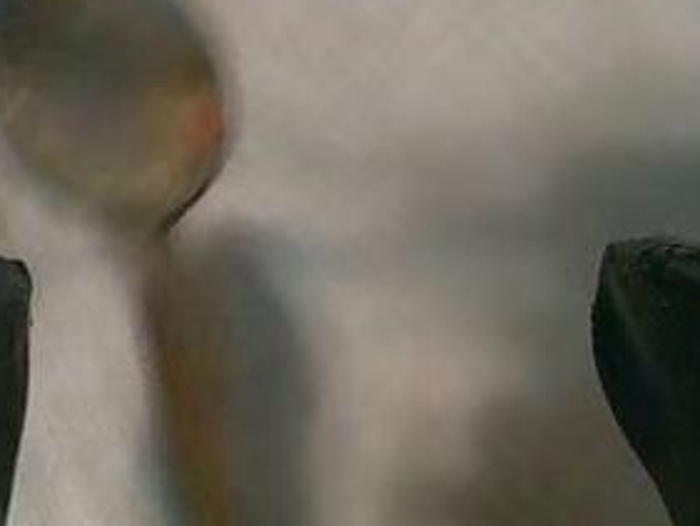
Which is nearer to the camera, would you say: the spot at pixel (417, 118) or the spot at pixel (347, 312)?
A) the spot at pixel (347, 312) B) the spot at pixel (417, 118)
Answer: A
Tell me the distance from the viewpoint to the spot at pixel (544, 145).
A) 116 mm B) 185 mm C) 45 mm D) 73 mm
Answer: B
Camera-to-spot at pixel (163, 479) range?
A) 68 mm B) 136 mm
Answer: B
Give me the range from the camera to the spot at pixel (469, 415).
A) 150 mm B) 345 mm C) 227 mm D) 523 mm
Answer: A
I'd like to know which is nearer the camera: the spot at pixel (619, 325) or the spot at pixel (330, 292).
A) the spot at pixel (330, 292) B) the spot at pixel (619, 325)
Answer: B
